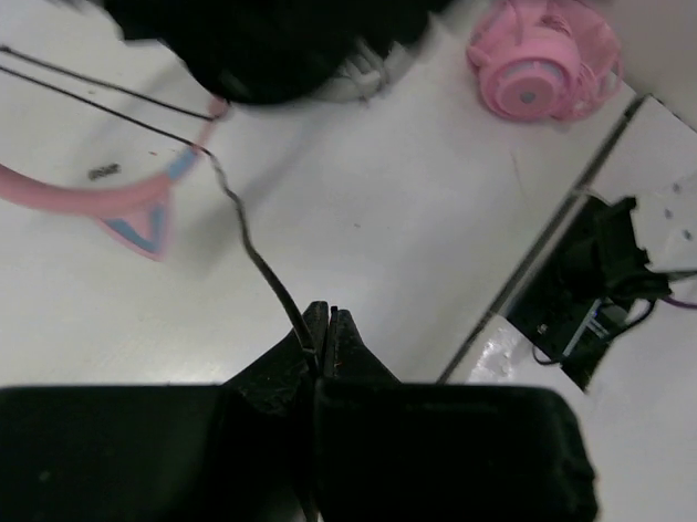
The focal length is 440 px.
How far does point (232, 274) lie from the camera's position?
0.42 m

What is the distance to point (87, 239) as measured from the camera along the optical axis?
0.41 meters

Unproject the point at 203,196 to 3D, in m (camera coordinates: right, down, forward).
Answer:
(-0.147, -0.065, 0.439)

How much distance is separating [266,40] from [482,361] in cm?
40.2

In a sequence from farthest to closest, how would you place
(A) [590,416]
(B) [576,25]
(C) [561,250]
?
(B) [576,25], (C) [561,250], (A) [590,416]

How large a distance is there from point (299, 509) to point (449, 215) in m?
0.44

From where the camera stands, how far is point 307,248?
44.6 cm

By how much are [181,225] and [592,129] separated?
0.52 metres

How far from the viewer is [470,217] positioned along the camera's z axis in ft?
1.62

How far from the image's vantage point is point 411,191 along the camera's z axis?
487 mm

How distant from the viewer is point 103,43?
46.0cm

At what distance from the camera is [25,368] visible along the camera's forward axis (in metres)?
0.37

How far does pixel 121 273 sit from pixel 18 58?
252 mm

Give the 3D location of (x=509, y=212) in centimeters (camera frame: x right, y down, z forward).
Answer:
(18.7, -5.6, 50.6)

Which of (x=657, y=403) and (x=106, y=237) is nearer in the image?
(x=106, y=237)

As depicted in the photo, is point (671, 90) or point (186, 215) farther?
point (671, 90)

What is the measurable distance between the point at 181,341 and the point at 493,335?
312mm

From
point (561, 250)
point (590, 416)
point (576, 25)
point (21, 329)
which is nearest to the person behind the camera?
point (21, 329)

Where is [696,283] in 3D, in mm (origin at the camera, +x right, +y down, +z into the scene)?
(429, 28, 531)

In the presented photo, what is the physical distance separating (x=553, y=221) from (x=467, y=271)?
133mm

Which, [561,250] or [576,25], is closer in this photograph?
[561,250]

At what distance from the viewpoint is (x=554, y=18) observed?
0.47m

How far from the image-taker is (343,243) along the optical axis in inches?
17.93
